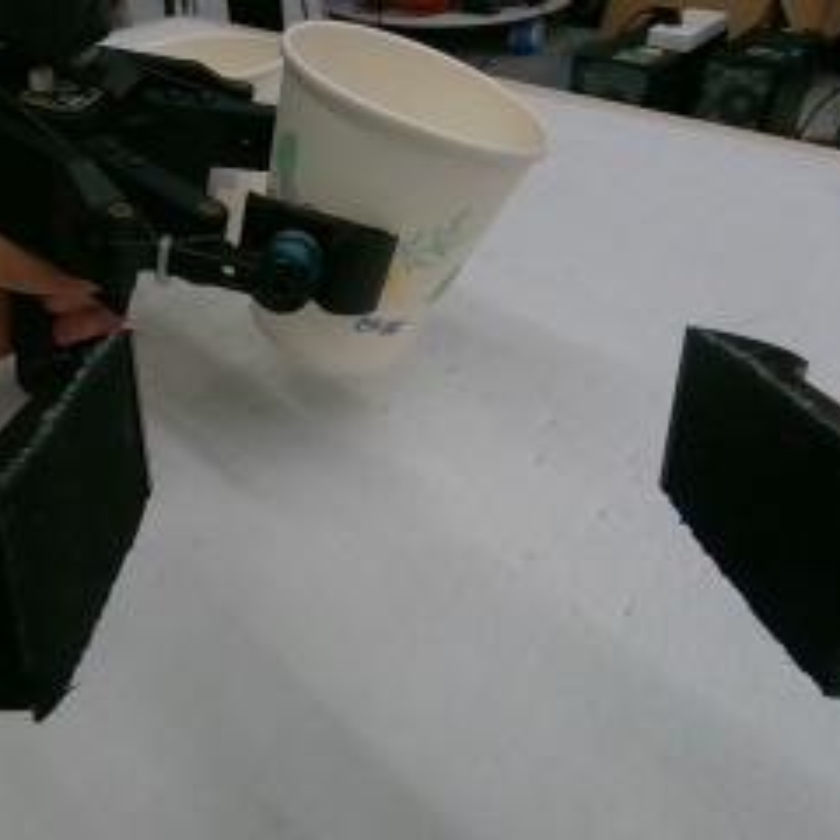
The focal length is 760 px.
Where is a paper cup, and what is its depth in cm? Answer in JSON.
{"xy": [411, 141], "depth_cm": 18.3}
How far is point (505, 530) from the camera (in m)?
0.218
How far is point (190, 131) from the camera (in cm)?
23.6
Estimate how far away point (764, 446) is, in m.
0.092
